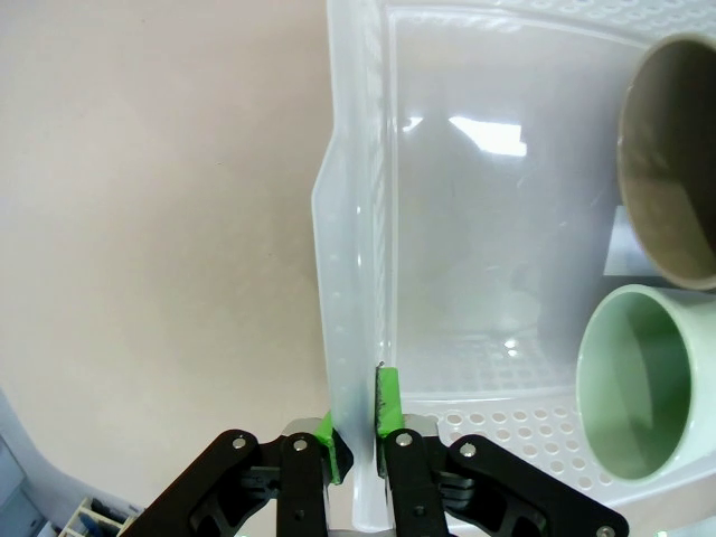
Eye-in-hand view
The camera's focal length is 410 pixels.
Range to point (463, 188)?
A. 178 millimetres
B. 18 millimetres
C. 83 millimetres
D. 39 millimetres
A.

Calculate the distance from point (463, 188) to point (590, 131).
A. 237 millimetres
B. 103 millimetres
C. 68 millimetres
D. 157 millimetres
C.

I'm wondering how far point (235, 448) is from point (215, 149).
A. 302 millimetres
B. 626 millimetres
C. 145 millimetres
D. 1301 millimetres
C.

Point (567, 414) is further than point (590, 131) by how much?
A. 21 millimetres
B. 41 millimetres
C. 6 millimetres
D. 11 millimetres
B.

